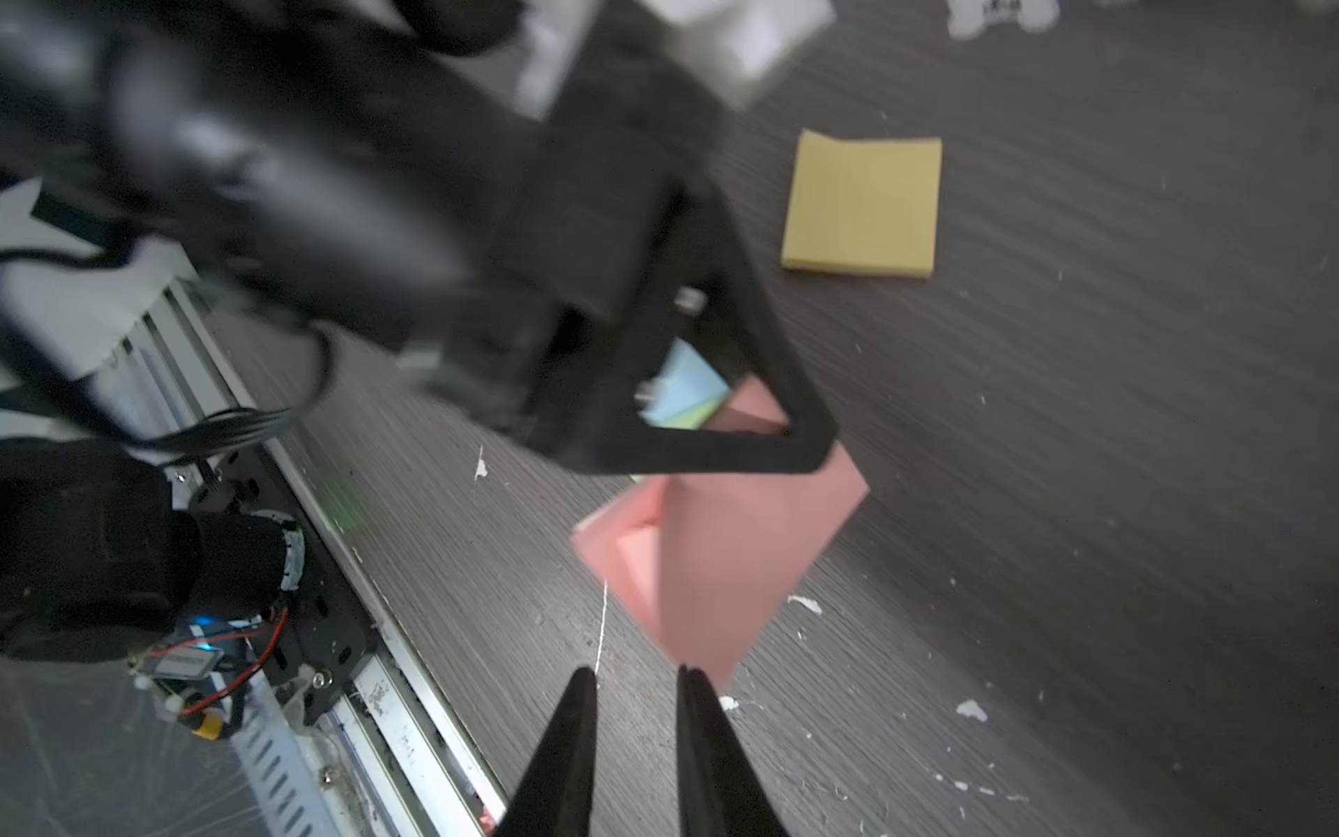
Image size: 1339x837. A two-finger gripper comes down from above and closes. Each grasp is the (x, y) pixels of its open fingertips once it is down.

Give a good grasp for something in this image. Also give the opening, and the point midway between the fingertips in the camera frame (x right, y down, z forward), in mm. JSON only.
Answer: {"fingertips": [[778, 206], [951, 204]], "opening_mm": 90, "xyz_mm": [122, -114, 264]}

